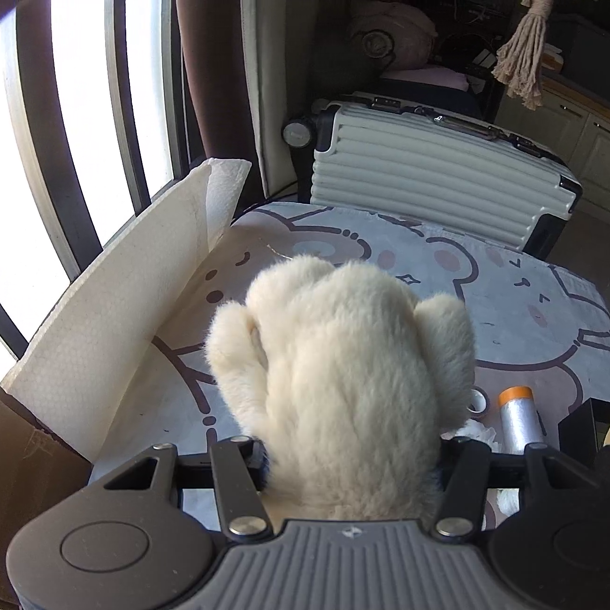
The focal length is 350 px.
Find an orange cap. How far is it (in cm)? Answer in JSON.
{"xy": [515, 394], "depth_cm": 37.1}
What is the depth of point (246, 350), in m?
0.113
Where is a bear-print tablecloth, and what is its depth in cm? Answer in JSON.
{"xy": [516, 301], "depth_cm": 52.6}
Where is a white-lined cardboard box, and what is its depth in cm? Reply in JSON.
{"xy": [118, 319], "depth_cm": 31.8}
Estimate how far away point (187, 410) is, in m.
0.358
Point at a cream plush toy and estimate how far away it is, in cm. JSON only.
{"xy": [347, 376], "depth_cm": 9.9}
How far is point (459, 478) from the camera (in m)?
0.079
